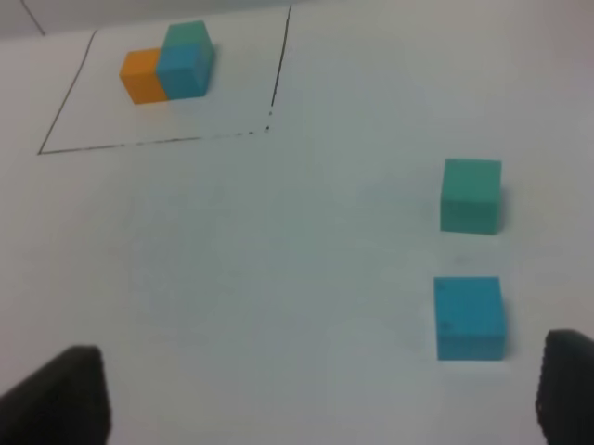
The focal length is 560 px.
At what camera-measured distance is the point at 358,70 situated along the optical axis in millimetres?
558

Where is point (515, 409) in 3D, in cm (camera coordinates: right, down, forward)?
(12.5, 10.8, 33.0)

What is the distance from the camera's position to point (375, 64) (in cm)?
56.0

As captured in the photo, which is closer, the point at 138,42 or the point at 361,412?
the point at 361,412

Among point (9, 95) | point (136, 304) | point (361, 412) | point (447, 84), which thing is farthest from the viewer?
point (9, 95)

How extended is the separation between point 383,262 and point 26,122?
422mm

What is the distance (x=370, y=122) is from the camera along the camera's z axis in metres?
0.51

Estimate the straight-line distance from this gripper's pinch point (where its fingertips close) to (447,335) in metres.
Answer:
0.23

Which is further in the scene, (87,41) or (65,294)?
(87,41)

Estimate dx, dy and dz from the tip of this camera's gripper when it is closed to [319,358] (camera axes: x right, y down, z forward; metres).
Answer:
(0.011, 0.059, 0.252)

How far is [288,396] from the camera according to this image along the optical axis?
360mm

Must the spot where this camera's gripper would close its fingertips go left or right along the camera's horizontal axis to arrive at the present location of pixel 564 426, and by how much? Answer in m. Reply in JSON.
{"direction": "right", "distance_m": 0.048}

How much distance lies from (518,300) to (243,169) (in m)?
0.25

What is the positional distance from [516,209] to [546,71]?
0.539 feet

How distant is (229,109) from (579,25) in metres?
0.34

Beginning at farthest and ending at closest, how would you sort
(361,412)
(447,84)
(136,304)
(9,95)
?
1. (9,95)
2. (447,84)
3. (136,304)
4. (361,412)

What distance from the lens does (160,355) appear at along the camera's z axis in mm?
396

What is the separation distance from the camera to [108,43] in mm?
679

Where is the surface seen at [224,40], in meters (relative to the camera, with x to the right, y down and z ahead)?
(-0.084, -0.205, 0.637)

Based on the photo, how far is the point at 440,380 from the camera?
349 mm

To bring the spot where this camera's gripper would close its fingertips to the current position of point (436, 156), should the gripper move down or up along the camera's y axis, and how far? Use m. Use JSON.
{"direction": "up", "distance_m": 0.085}

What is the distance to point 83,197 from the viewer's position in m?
0.51

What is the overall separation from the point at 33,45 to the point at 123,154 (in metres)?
0.28

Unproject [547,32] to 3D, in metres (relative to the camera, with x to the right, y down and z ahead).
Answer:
(0.235, -0.181, 0.541)

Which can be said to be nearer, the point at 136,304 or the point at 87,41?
the point at 136,304

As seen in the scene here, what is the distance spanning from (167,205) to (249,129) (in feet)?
0.35

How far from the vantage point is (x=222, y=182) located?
1.622 feet
